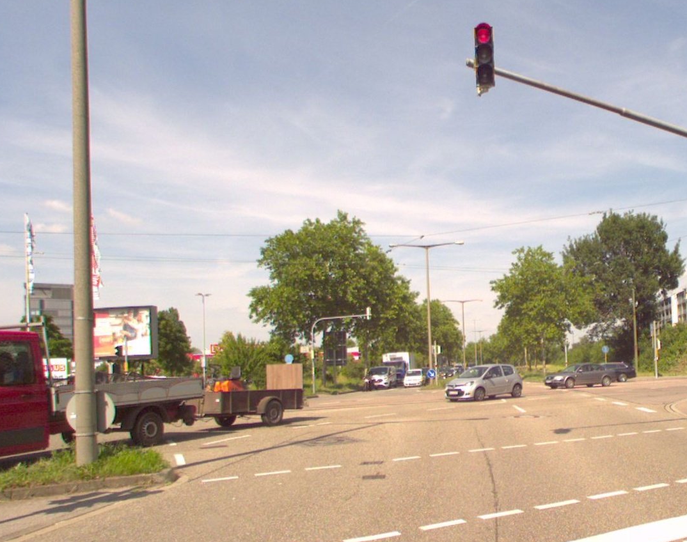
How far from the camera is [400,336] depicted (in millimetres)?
78994

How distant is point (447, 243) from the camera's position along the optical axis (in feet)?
147

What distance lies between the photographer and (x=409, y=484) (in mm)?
7531

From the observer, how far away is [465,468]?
27.3 ft

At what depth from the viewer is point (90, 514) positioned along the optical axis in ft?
23.2

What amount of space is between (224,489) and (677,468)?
5874 millimetres

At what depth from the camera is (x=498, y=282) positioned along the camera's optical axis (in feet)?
192

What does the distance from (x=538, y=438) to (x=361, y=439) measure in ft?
11.9

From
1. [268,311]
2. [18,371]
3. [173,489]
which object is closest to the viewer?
[173,489]

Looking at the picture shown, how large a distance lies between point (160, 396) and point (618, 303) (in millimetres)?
54668

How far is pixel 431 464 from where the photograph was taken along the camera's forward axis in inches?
349

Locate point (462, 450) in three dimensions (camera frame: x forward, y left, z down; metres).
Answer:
(10.05, -1.99, 2.96)

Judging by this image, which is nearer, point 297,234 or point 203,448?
point 203,448

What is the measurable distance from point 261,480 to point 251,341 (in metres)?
47.9

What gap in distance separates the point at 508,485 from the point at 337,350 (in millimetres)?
43261

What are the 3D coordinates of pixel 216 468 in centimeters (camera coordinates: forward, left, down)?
(981, 184, 296)

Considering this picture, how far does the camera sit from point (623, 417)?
47.1 feet

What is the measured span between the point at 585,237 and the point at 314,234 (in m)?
30.2

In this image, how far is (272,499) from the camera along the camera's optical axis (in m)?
7.17

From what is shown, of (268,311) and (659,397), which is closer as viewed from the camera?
(659,397)

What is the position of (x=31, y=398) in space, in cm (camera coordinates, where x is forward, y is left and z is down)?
(1161, 496, 215)

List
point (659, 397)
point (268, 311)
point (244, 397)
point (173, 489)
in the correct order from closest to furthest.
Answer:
1. point (173, 489)
2. point (244, 397)
3. point (659, 397)
4. point (268, 311)

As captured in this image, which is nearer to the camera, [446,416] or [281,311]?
[446,416]
